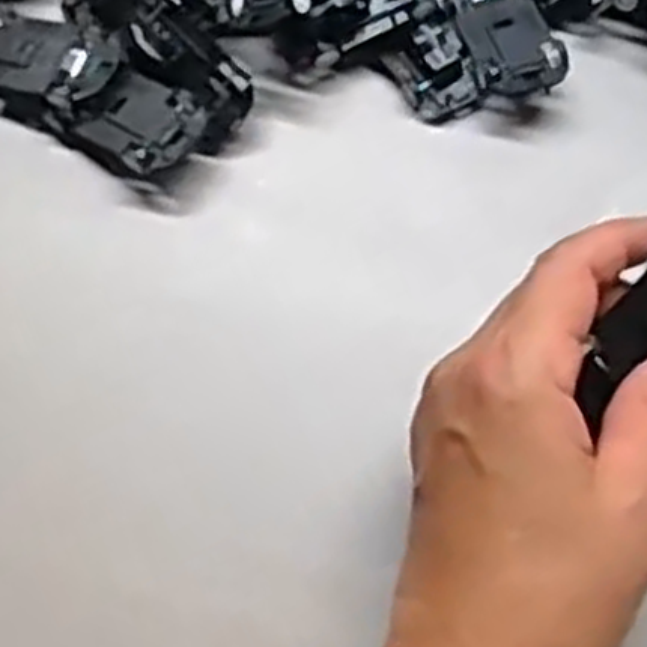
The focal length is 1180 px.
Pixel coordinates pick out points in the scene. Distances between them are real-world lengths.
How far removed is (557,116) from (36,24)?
189 millimetres

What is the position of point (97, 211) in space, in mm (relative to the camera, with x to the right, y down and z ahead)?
(-77, -39, 413)

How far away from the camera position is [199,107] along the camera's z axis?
402 mm

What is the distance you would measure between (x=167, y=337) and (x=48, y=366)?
40 mm

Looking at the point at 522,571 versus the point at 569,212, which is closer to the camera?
the point at 522,571

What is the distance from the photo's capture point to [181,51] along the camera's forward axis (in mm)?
410

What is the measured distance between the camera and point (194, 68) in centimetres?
41.4

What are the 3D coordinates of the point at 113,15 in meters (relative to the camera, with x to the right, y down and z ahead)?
(-0.076, -0.112, 0.431)

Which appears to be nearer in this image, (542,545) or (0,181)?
(542,545)

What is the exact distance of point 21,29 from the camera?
423 millimetres

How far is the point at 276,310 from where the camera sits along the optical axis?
39.2cm

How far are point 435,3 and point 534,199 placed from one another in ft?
0.265

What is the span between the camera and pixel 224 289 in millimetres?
397

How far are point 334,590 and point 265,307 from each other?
0.309ft

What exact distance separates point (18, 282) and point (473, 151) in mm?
161

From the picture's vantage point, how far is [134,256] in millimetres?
407

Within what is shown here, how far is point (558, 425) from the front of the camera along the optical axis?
11.73 inches

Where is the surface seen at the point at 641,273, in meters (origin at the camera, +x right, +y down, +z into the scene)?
(0.096, -0.015, 0.350)

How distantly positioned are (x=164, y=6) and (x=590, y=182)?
0.162 meters

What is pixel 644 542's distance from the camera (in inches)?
11.49
